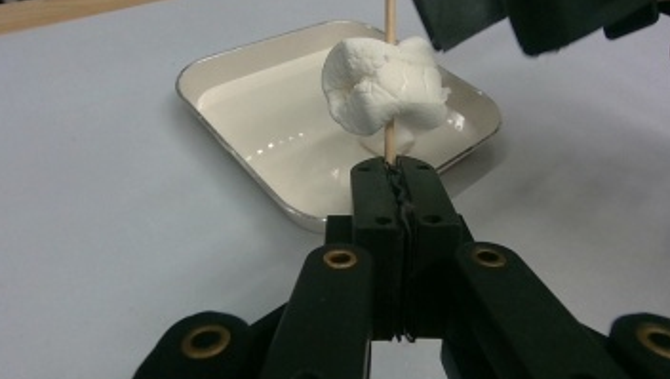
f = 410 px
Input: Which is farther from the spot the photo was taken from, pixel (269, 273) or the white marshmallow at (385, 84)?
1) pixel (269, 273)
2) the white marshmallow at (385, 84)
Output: 1
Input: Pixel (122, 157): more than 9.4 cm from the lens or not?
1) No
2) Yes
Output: 2
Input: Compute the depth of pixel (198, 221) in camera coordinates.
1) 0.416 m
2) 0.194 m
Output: 2
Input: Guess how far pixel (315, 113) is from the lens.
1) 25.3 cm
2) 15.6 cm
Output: 1
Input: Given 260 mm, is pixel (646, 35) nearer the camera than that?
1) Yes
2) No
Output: 2
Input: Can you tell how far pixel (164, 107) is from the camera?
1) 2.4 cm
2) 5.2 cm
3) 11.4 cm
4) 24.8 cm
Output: 4
